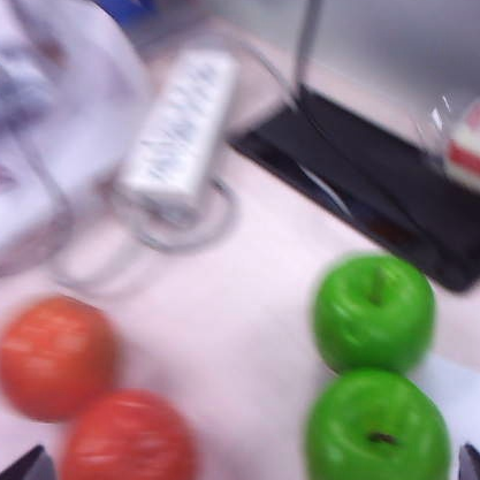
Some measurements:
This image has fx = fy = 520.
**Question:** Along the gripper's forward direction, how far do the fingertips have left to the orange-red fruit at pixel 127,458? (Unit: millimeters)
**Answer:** about 102 mm

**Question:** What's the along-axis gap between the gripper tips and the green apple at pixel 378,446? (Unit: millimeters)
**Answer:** about 105 mm

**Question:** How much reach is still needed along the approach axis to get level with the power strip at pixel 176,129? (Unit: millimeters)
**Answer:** about 377 mm

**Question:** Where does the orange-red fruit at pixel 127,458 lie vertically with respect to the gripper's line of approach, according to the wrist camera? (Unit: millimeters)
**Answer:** down: 141 mm

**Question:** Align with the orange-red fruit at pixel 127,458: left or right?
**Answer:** left

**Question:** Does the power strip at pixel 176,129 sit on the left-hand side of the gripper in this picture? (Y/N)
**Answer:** Y

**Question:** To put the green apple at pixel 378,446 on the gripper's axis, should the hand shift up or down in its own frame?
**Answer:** down

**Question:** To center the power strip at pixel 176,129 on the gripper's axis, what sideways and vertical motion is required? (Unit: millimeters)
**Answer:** left: 109 mm, then down: 68 mm

